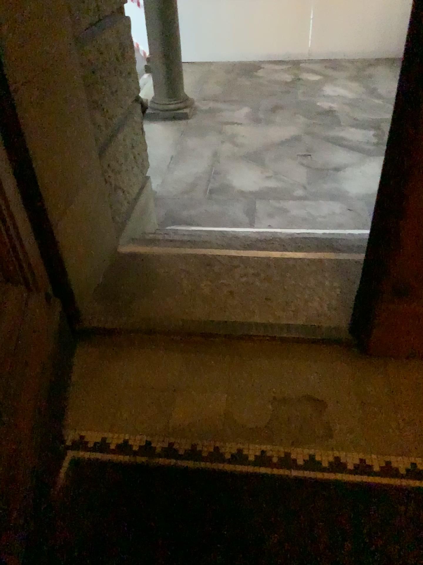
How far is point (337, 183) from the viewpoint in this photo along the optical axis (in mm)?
4656

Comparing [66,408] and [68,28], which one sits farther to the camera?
[68,28]

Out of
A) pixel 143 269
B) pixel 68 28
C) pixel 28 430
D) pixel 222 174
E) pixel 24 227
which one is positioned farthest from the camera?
pixel 222 174

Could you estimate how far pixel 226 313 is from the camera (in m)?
2.06

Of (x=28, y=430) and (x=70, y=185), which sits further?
(x=70, y=185)

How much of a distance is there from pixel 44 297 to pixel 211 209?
2.89 m

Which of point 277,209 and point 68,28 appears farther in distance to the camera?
point 277,209

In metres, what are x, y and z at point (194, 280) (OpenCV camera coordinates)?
(-0.08, 0.02, 2.29)

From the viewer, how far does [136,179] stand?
303 cm

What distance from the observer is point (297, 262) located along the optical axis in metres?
2.38

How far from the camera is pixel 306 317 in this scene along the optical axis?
202 cm

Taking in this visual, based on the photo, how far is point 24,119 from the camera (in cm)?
156

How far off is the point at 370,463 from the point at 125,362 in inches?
38.8

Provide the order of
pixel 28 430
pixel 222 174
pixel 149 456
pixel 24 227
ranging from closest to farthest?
pixel 28 430
pixel 24 227
pixel 149 456
pixel 222 174

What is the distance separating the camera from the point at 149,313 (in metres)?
2.08

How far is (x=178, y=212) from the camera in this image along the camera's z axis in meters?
4.33

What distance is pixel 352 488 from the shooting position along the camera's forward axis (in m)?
1.45

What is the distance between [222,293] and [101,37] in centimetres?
142

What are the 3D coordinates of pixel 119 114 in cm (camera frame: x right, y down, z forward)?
(-51, -90, 260)

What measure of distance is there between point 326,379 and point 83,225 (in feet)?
4.03

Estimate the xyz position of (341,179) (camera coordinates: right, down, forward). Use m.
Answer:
(1.32, -0.99, 4.72)

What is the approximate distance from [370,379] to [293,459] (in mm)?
461

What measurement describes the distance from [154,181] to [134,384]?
3.37m
